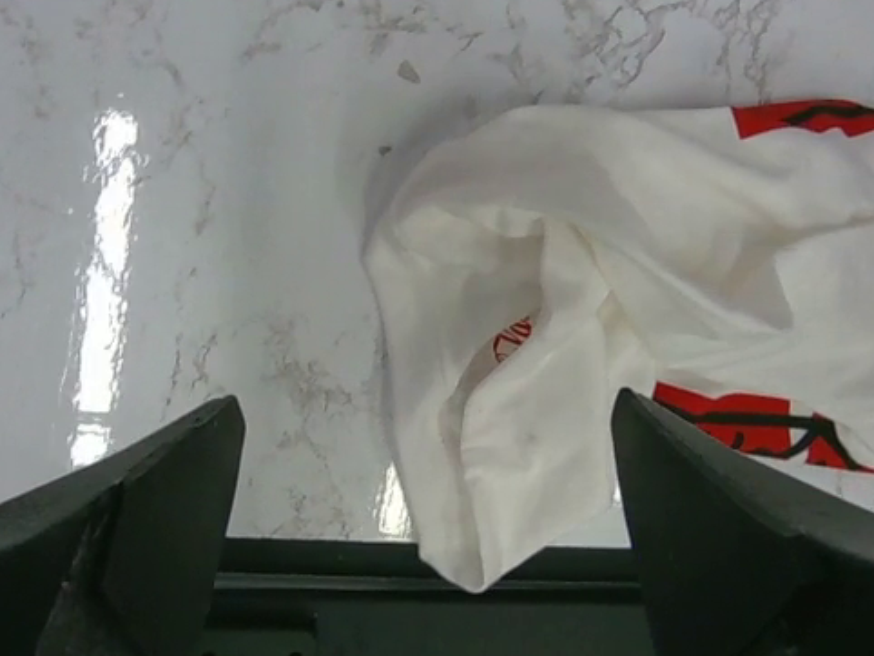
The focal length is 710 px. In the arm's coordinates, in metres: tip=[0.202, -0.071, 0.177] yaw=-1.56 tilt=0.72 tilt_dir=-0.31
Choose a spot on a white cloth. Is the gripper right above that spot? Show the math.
White cloth: at (796, 256)
Going straight down, the gripper lands at: (326, 290)
Error right in the image ≈ 0.207 m
Error up in the image ≈ 0.012 m
Image right, in the arm's axes = (cos(yaw), sin(yaw)) = (cos(-1.56), sin(-1.56)) = (0.011, -1.000)
Image up, in the arm's axes = (-sin(yaw), cos(yaw)) = (1.000, 0.011)
Move = error right × image right + error up × image up = 0.207 × (0.011, -1.000) + 0.012 × (1.000, 0.011) = (0.014, -0.207) m
Target = tip + move = (0.202, -0.071) + (0.014, -0.207) = (0.216, -0.278) m
Distance to move = √(0.014² + (-0.207)²) = 0.207 m
Lined up (within 0.02 m)? 0.207 ≥ 0.02, so no
